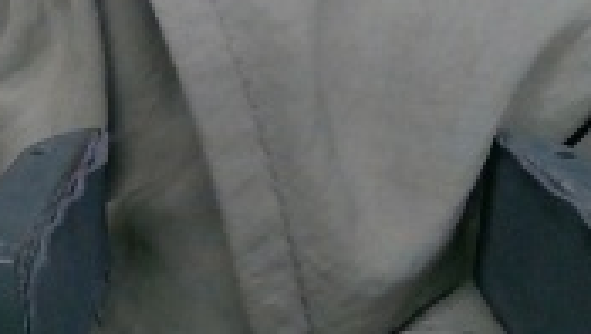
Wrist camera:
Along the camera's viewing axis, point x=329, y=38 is 0.098m out.
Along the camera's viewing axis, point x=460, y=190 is 0.097m out.
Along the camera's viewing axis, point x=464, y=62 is 0.098m out.
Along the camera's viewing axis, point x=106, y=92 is 0.108m out.
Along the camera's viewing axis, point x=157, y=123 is 0.106m out.
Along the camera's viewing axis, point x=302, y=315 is 0.095m out.
